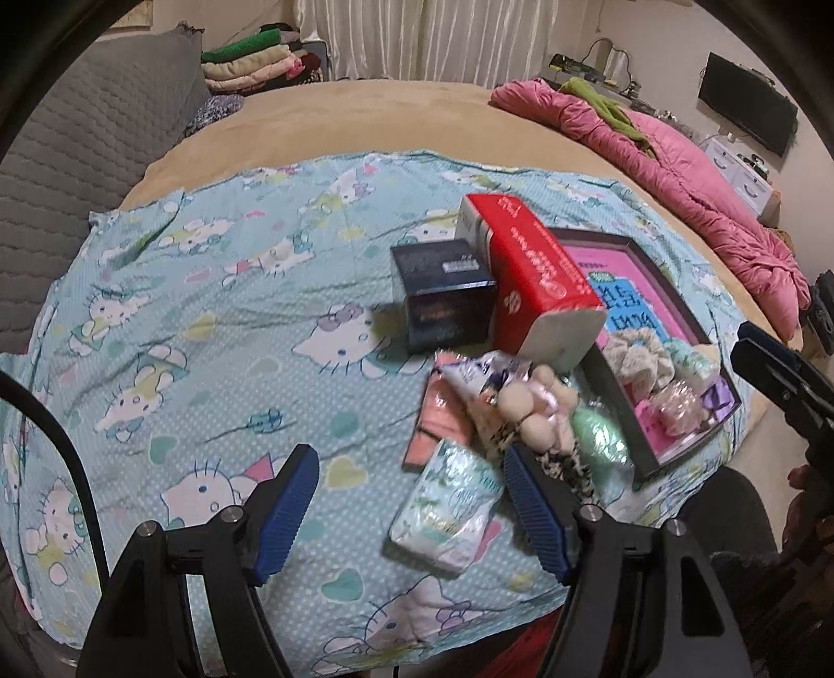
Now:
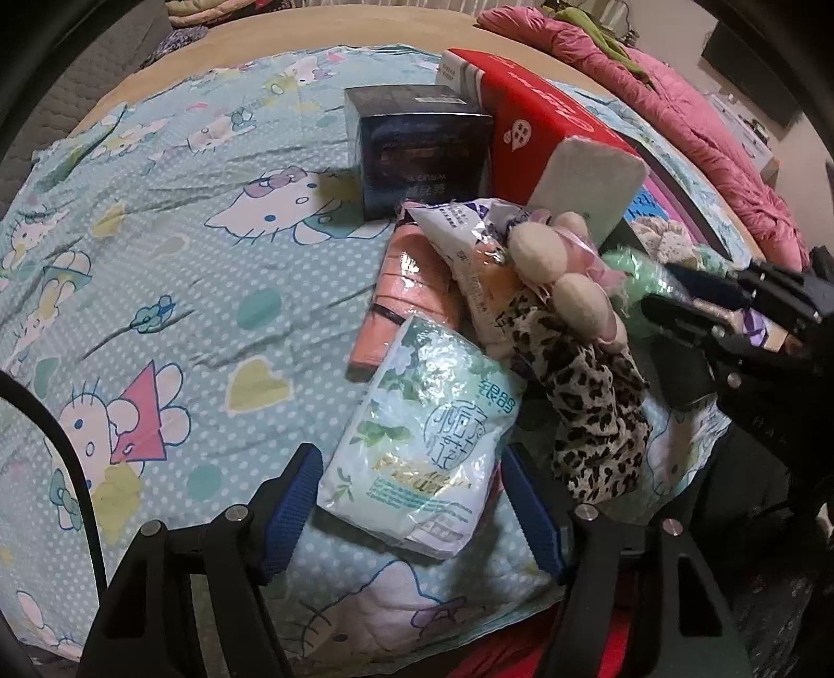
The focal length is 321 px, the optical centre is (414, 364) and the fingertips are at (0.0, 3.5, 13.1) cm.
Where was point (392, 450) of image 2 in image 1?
[432, 512]
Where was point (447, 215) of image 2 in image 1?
[463, 373]
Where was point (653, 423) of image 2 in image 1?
[607, 494]
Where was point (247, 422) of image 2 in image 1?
[341, 495]
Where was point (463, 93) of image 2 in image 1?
[477, 248]
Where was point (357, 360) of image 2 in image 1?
[408, 460]
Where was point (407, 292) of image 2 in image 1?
[440, 418]
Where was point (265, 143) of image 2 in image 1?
[325, 275]
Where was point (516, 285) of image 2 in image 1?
[502, 419]
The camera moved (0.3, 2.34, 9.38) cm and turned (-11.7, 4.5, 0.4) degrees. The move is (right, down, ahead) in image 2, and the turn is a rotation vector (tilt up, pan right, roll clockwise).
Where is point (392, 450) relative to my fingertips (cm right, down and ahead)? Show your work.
Match in image 1: (432, 512)
Lens distortion: too large to triangulate
Depth by eye ≈ 9.5 cm
Right of the camera = (x − centre x) × depth ÷ focal length = (392 − 414) × 9.5 ÷ 321 = -0.7 cm
Down from the camera = (y − centre y) × depth ÷ focal length = (450 − 364) × 9.5 ÷ 321 = 2.5 cm
From the fingertips = (right, down, depth) − fingertips = (-0.7, 2.5, 9.5) − (0.0, 3.5, 13.1) = (-0.7, -1.0, -3.6) cm
Is that point where the fingertips would close? maybe
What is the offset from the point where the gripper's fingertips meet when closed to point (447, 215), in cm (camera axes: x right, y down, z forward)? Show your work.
Match in image 1: (463, 373)
Lens distortion: too large to triangulate
Depth by eye ≈ 12.3 cm
Right of the camera ≈ 1.4 cm
Down from the camera ≈ -6.2 cm
From the fingertips = (right, down, depth) − fingertips = (1.4, -6.2, 12.3) − (0.0, 3.5, 13.1) = (1.4, -9.7, -0.8) cm
Is that point where the fingertips would close? no
